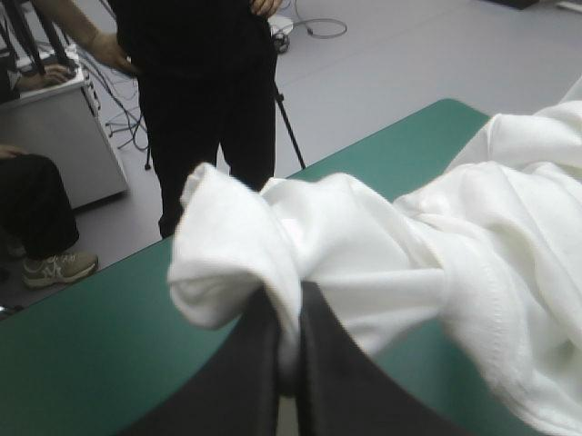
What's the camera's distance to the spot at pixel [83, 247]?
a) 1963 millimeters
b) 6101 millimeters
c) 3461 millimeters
a)
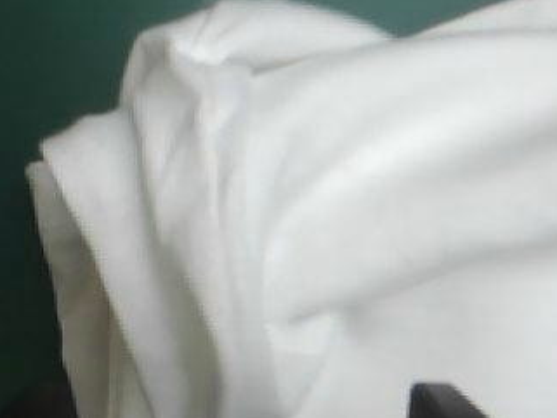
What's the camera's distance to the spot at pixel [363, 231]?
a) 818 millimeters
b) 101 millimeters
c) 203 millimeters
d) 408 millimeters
c)
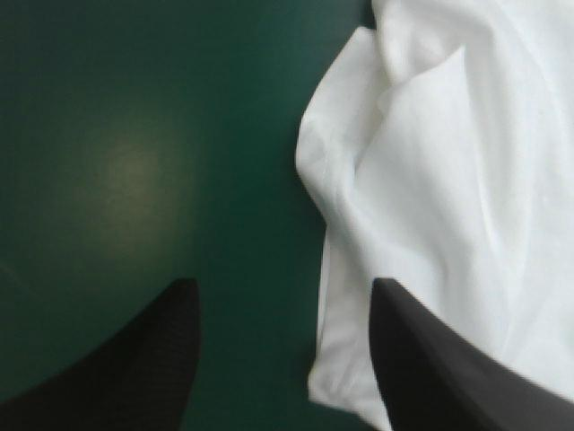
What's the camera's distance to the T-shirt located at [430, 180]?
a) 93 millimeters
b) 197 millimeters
b)
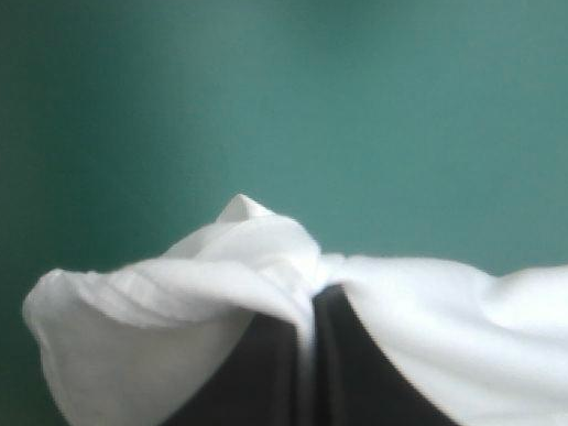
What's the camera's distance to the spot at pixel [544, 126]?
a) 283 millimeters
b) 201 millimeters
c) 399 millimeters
c)
